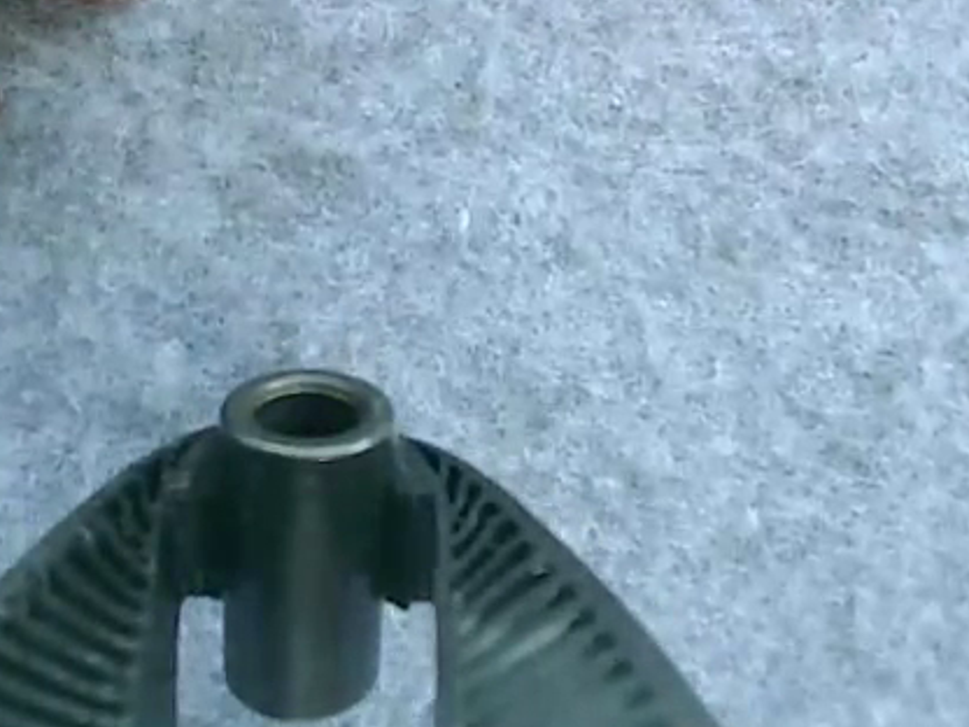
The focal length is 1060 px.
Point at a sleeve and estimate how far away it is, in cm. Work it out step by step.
Position in the image: (299, 565)
Edge pixels: (308, 371), (308, 718)
Size in the image = 718 - 371 = 347 px
Real size ≈ 3.7 cm
Depth = focal length * real size / size in the image = 1060 * 3.7 / 347 = 11.3 cm
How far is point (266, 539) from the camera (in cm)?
10.8
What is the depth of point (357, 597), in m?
0.11
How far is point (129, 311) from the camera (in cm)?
15.4
